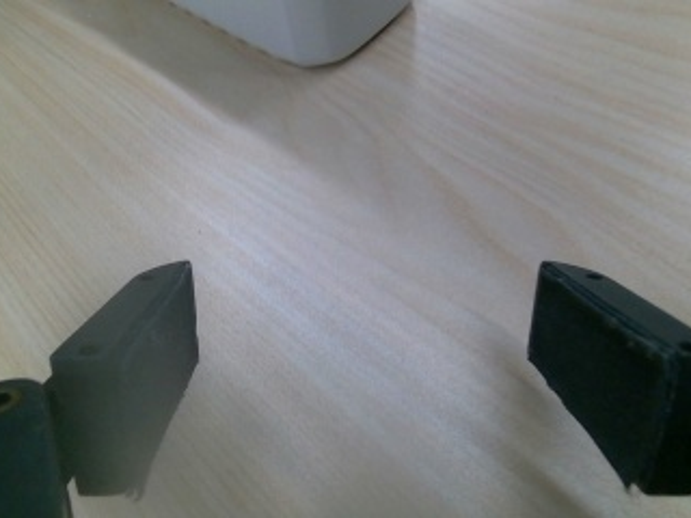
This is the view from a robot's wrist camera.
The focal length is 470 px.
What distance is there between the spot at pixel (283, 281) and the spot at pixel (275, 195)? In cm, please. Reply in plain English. Measured point to point, the spot at pixel (283, 281) and the spot at pixel (275, 195) are 3.1 centimeters apart.
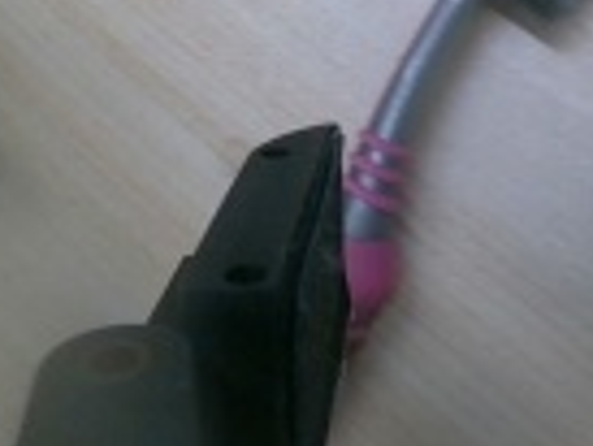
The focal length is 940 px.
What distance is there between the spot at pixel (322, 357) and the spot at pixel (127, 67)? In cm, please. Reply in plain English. Measured point to point, the spot at pixel (322, 357) and the spot at pixel (127, 67) are 8.2 centimeters apart.
